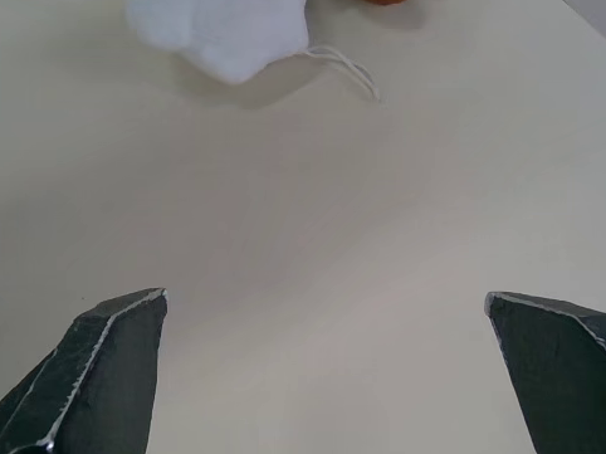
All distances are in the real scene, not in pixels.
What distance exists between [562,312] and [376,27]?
8.17 inches

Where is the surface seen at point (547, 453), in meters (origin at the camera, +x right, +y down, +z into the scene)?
(0.040, 0.037, 0.080)

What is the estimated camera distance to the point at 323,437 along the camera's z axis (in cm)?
14.4

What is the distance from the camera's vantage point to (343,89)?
9.25 inches

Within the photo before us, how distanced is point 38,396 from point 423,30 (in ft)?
0.814

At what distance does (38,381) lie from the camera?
63mm

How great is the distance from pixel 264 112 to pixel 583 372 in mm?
178

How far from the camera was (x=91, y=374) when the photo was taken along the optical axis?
6.4 centimetres

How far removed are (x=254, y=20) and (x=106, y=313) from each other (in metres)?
0.163

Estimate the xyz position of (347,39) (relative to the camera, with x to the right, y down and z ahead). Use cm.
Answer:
(2.2, -9.1, 24.7)

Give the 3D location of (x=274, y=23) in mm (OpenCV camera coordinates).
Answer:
(-12, -86, 215)

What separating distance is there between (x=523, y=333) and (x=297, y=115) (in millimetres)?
159

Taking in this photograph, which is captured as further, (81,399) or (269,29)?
(269,29)

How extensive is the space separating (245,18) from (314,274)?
107mm

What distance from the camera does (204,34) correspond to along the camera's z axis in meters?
0.203

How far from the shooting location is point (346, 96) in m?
0.234

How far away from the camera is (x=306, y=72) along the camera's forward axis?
236 mm

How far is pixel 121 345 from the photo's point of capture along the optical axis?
0.074 meters

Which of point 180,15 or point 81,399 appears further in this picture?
point 180,15

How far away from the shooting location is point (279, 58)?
8.77 inches
